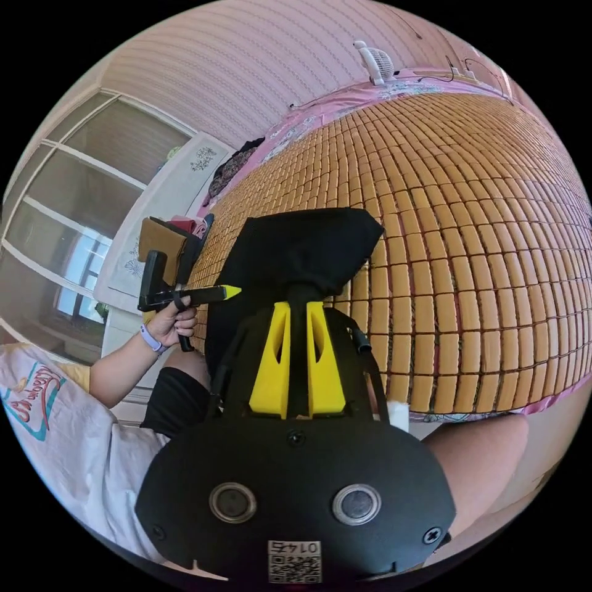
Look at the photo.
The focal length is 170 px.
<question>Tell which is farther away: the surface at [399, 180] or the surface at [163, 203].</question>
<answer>The surface at [163, 203].</answer>
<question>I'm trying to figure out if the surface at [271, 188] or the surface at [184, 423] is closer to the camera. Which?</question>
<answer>The surface at [184, 423].</answer>
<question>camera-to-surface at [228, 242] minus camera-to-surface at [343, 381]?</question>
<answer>490 mm.</answer>
